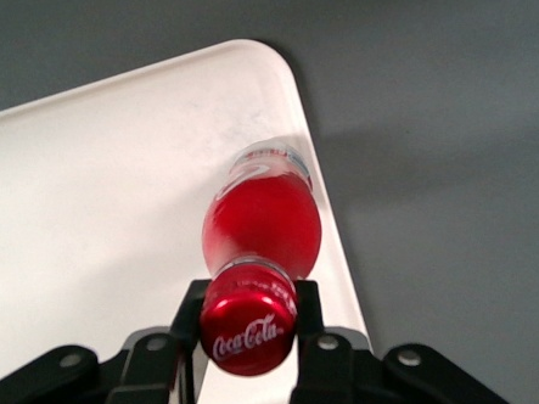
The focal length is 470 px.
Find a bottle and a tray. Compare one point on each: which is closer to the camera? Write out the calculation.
Bottle: pixel (262, 231), depth: about 17.3 cm
Tray: pixel (43, 219), depth: about 32.5 cm
Compare the depths: 17.3 < 32.5
Answer: bottle
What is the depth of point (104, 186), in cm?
32.0
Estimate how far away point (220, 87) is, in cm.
30.6
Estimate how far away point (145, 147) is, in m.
0.314
